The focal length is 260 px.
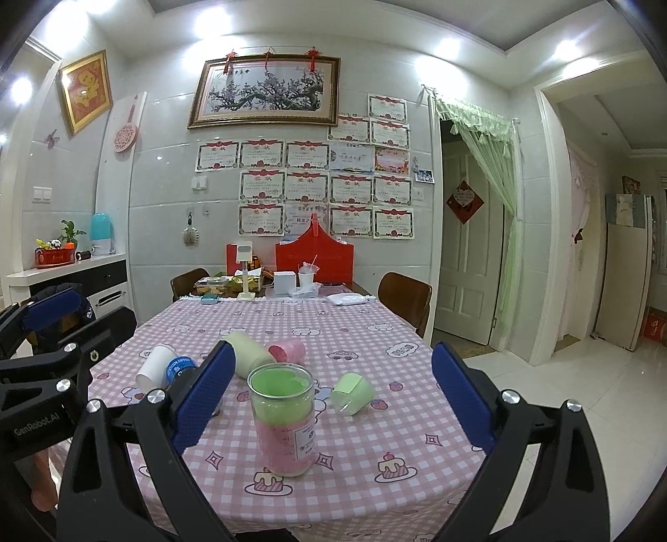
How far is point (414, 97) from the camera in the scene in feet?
4.789

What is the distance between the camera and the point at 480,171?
1963 millimetres

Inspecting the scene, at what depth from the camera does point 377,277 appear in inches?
63.39

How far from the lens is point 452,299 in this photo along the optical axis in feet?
7.770

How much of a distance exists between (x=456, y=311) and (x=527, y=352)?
0.856 metres

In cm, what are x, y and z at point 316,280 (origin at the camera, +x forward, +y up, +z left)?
(133.2, -4.2, 7.9)

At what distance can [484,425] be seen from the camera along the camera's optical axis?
66 millimetres

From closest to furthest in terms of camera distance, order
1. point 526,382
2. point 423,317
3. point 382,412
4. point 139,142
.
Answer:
point 382,412
point 423,317
point 139,142
point 526,382

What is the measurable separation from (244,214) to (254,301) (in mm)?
680

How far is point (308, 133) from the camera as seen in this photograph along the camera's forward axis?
140.8 centimetres

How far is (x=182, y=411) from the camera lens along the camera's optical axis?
0.065 meters

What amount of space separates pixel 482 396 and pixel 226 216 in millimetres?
1549

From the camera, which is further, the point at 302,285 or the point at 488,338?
the point at 488,338

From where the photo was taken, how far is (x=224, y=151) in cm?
134.6

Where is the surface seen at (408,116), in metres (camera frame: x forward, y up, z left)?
(1.477, 1.061, -0.522)

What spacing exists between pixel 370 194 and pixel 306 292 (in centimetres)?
80.4

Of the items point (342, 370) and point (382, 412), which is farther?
point (342, 370)

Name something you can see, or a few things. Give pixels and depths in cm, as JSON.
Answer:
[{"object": "pale green cup", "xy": [250, 352], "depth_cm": 42.4}, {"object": "pink cup", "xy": [288, 349], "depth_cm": 48.2}, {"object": "small green cup", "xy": [352, 392], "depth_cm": 34.7}, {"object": "red holder", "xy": [314, 251], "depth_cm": 131.1}, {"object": "white cup", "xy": [154, 369], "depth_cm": 34.2}]
